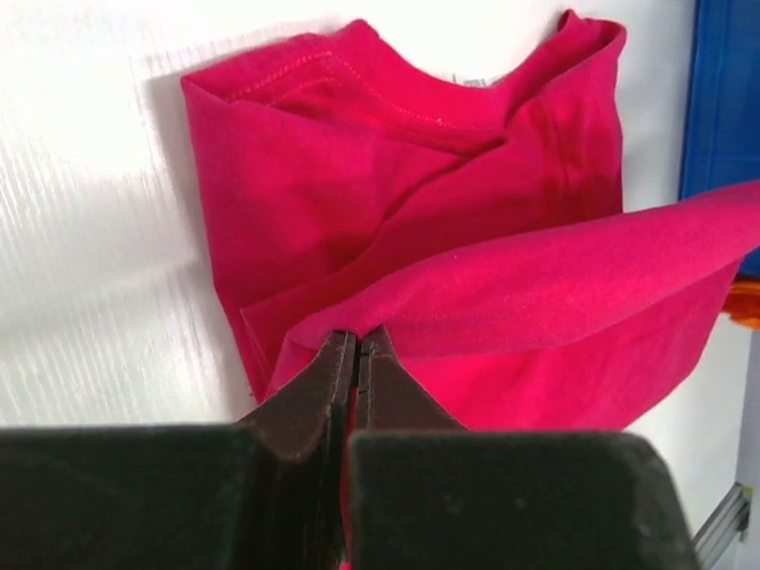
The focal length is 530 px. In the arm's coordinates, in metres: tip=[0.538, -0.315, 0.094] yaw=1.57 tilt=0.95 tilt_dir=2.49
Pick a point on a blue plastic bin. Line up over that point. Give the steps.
Blue plastic bin: pixel (751, 86)
Where the gripper would land: (287, 305)
Error right in the picture ≈ 0.344 m
Error up in the picture ≈ 0.104 m
Picture right, in the arm's axes = (cos(yaw), sin(yaw)) = (cos(1.57), sin(1.57)) = (0.001, 1.000)
Picture up, in the arm's axes = (-sin(yaw), cos(yaw)) = (-1.000, 0.001)
Move = error right × picture right + error up × picture up = 0.344 × (0.001, 1.000) + 0.104 × (-1.000, 0.001) = (-0.104, 0.344) m
Goal = tip + move = (0.538, -0.315) + (-0.104, 0.344) = (0.434, 0.029) m
Distance to move = √((-0.104)² + 0.344²) = 0.359 m
Lined up already (within 0.02 m)? 0.359 ≥ 0.02, so no
